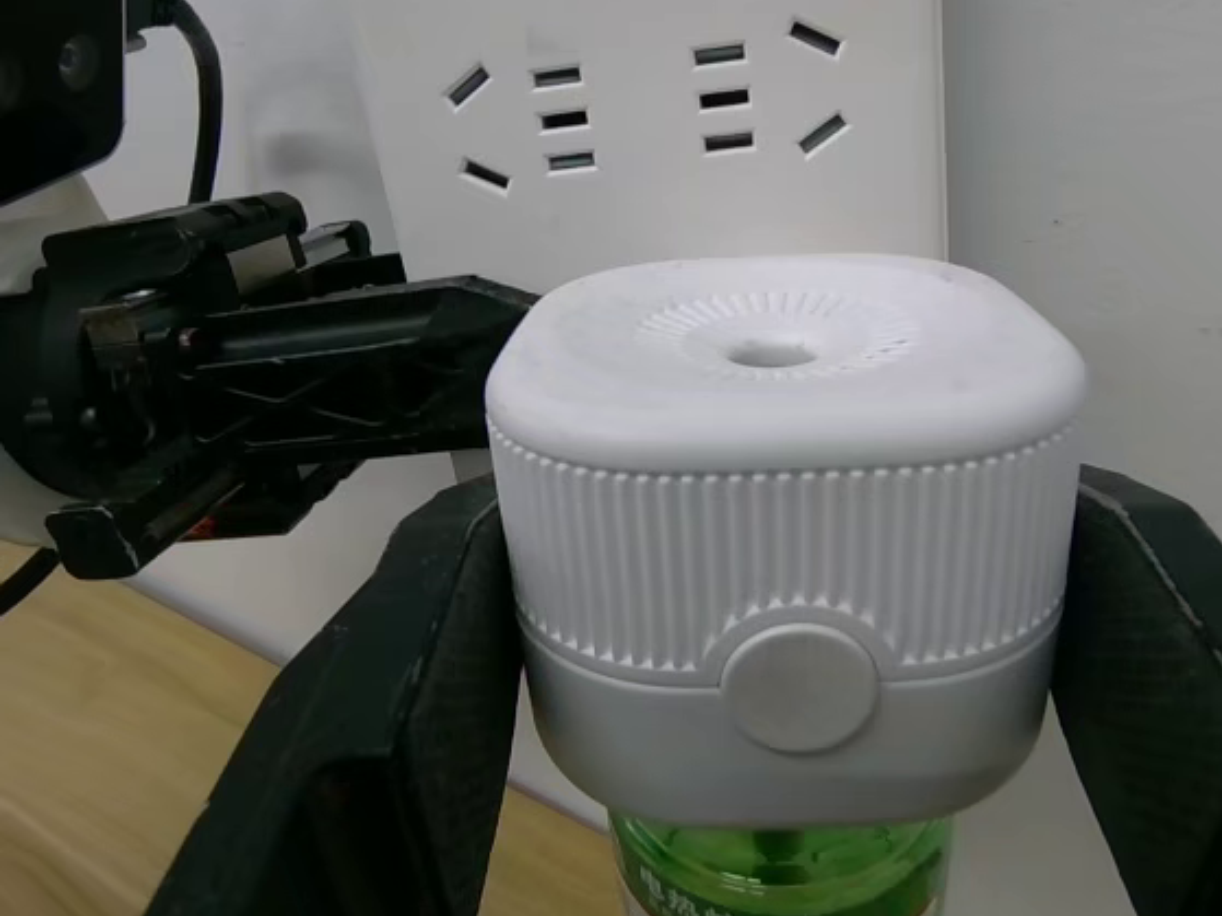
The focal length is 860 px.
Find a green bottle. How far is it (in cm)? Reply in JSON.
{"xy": [779, 882], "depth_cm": 8.5}
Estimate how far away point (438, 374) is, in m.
0.127
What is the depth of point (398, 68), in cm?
13.8
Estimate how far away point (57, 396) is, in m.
0.124
